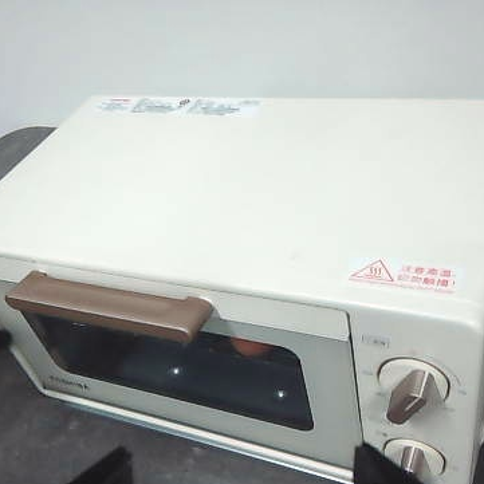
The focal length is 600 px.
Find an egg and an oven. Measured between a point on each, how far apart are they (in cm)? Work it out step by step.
Egg: at (255, 347), depth ≈ 37.0 cm
Oven: at (283, 201), depth ≈ 36.7 cm
Difference across the image ≈ 9.1 cm
Depth difference = 37.0 - 36.7 = 0.3 cm
Distance = √(difference across the image² + depth difference²) = √(9.1² + 0.3²) = 9.1 cm
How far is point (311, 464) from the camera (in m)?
0.435
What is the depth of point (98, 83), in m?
0.872
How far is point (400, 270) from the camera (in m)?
0.304
